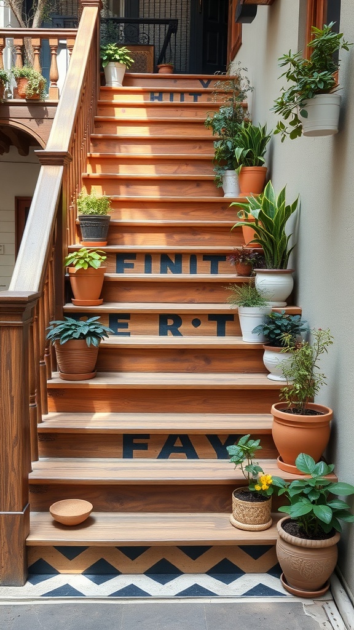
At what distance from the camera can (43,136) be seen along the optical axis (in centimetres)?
548

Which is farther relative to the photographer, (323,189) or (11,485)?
(323,189)

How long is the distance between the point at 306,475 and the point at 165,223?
1.87m

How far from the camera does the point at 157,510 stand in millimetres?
2414

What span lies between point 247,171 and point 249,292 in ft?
4.02

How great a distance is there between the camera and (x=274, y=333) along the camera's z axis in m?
2.80

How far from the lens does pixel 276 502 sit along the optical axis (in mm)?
2406

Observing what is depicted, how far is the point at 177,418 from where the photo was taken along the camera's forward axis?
8.86 feet

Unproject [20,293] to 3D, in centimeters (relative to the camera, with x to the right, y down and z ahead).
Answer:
(-55, -8, 212)

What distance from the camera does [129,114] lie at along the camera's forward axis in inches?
191

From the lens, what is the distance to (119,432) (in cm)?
254

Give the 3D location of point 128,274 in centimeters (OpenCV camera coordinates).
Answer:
(-28, -24, 349)

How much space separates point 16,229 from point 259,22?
13.2 ft

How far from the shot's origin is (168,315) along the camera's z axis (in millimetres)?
3174

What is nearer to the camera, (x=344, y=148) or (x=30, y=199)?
(x=344, y=148)

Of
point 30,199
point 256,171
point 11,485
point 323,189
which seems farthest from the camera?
point 30,199

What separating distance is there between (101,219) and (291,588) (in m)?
2.19

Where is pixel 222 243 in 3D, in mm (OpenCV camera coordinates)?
(280, -440, 3740)

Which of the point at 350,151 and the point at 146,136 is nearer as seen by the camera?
the point at 350,151

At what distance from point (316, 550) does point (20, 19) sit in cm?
639

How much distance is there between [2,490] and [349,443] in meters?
1.25

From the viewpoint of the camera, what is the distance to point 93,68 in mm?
4566

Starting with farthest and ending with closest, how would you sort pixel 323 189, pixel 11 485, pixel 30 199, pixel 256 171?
pixel 30 199
pixel 256 171
pixel 323 189
pixel 11 485
